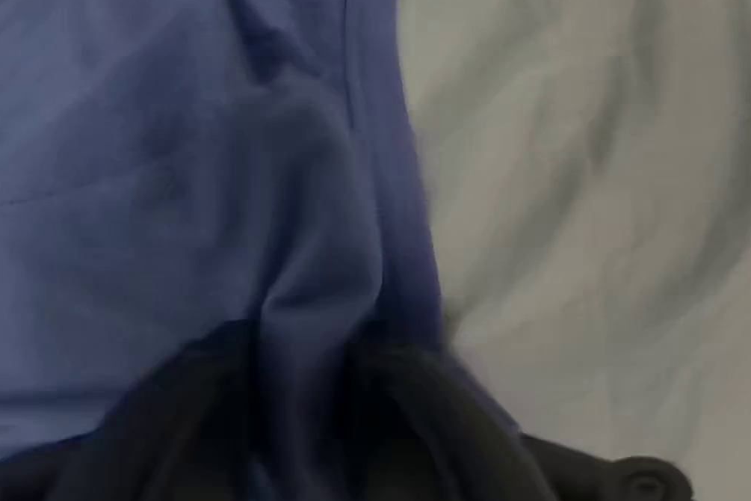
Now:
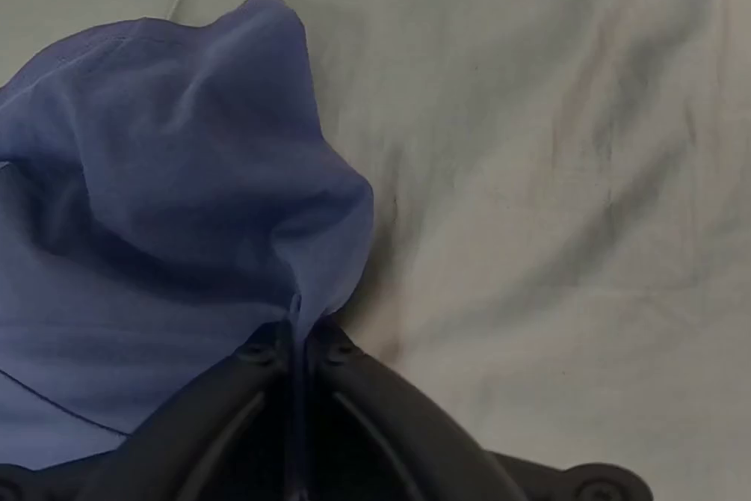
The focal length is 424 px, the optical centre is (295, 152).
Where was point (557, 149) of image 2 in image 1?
out of view
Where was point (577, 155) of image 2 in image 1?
out of view
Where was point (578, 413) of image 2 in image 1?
out of view
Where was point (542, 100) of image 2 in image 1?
out of view
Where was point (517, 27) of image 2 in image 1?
out of view
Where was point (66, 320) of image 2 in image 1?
out of view
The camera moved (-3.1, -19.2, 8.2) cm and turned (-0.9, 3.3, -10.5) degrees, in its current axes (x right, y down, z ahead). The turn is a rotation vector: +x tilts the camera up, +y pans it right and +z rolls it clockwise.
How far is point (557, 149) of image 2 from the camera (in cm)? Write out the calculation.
In image 1: out of view, so can't triangulate
Depth by eye ≈ 12.7 cm
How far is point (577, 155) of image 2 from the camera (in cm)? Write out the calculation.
In image 1: out of view, so can't triangulate
Depth by eye ≈ 12.5 cm
